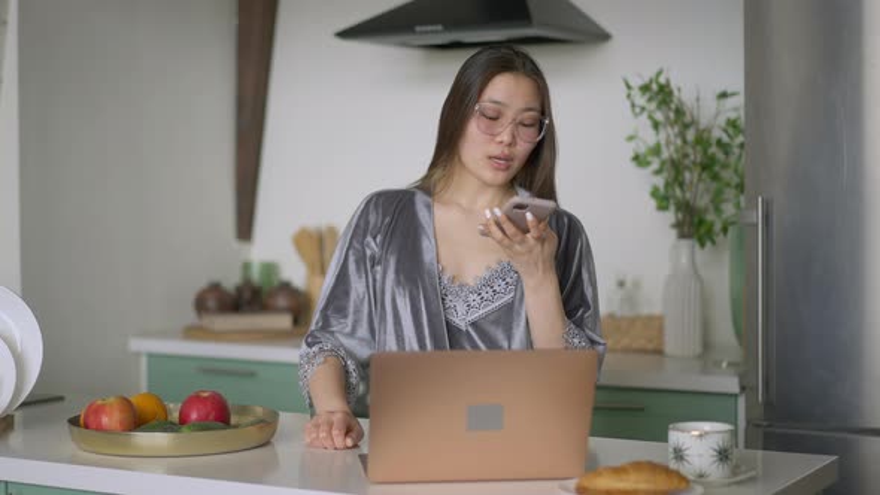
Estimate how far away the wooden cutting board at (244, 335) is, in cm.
387.7
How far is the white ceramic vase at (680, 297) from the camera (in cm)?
351.4
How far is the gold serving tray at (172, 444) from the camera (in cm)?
197.6
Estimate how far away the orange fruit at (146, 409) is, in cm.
213.7
